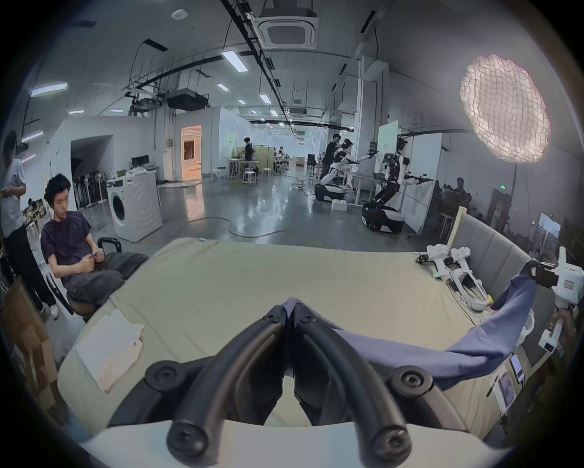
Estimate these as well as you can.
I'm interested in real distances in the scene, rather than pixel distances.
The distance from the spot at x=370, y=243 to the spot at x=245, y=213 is 2.07 m.
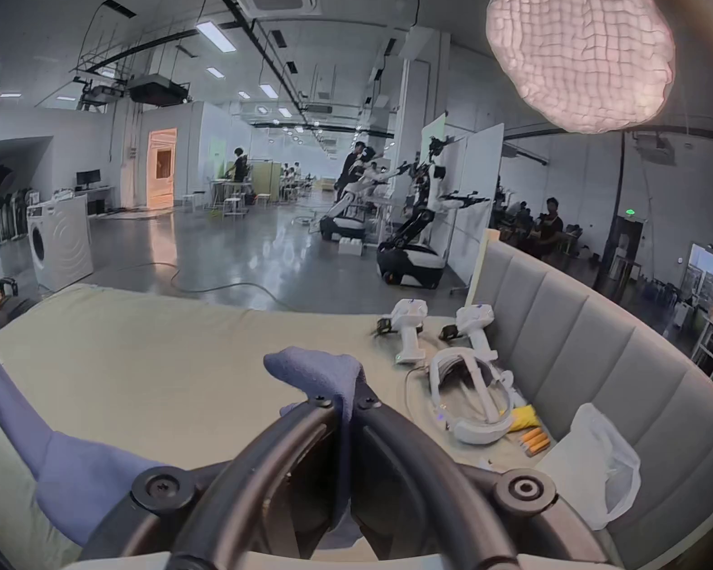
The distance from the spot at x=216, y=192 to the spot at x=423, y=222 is 5.45 m.
